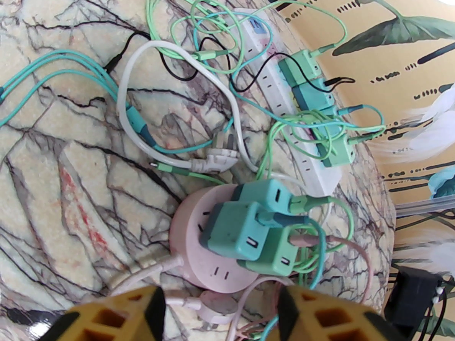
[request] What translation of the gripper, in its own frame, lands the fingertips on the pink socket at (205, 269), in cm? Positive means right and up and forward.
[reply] -0.6, -7.8, 7.9
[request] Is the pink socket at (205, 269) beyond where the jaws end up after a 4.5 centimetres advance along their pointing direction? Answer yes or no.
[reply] yes
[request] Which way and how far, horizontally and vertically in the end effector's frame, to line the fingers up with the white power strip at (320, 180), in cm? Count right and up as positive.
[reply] 15.4, -8.7
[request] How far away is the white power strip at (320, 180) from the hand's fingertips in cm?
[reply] 29.3
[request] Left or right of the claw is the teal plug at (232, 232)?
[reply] right
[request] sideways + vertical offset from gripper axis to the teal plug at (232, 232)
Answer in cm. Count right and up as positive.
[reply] 1.5, -3.5
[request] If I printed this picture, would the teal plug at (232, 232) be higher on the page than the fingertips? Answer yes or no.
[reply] yes
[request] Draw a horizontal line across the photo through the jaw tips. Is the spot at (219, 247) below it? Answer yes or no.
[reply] no
